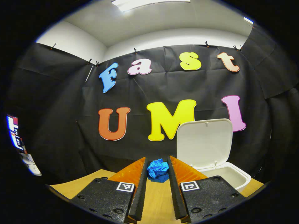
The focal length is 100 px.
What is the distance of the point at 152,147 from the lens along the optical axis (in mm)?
588

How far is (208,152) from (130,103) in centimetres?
61.1

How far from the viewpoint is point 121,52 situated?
3.798 ft

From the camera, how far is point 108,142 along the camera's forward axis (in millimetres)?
668

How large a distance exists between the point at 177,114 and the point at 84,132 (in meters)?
0.77

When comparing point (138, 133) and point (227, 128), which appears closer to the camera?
point (227, 128)

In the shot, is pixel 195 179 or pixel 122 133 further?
pixel 122 133

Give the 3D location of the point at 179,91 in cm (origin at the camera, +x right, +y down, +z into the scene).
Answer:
(20.4, -15.9, 64.1)

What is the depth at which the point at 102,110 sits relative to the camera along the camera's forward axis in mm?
750

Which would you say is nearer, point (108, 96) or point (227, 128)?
point (227, 128)

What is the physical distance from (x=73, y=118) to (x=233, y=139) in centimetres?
125.7

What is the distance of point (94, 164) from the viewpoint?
2.168 feet

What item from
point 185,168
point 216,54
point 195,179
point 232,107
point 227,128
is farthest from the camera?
point 216,54

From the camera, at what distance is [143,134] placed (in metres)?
0.63

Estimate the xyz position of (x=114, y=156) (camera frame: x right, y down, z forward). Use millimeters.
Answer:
(-264, 363, 631)

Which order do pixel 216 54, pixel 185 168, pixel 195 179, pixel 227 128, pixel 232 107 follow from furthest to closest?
pixel 216 54
pixel 232 107
pixel 227 128
pixel 185 168
pixel 195 179

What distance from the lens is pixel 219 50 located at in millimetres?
625

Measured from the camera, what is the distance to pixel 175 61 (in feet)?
2.33

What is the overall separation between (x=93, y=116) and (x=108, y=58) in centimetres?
105.5

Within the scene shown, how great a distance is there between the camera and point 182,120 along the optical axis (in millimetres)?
587

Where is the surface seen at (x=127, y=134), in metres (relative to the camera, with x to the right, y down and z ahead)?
(-0.153, 0.172, 0.658)

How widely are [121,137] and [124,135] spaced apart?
2.9 centimetres

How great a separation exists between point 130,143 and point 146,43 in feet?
4.55
